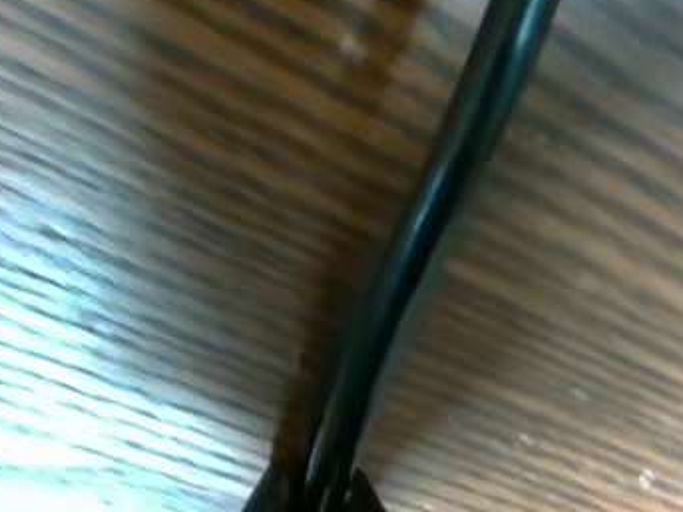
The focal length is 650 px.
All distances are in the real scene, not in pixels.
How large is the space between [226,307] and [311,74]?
1.19 inches

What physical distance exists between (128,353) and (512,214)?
0.166 ft

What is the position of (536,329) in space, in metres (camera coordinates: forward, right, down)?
(0.084, 0.025, 0.010)

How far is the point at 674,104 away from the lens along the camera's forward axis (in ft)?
0.23

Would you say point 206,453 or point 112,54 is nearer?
point 112,54

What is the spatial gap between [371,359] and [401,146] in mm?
28

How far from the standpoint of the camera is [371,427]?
90 mm

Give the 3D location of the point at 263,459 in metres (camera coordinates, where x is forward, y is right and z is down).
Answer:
(0.092, -0.011, 0.029)

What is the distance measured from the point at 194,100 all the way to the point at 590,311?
2.17 inches

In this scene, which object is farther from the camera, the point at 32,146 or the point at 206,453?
the point at 206,453

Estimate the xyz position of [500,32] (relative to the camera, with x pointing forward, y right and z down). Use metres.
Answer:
(0.066, 0.016, -0.022)

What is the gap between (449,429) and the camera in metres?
0.09

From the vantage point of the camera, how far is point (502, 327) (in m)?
0.08

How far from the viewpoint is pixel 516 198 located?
0.247 ft

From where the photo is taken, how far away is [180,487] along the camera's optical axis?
3.68 inches

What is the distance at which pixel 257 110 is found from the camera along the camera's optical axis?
6.8cm

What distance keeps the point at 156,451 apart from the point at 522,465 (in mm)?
53

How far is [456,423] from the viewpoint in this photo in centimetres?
9.1

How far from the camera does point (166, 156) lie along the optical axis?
0.07 m

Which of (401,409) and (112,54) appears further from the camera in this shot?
(401,409)

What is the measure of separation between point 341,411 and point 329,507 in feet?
0.04
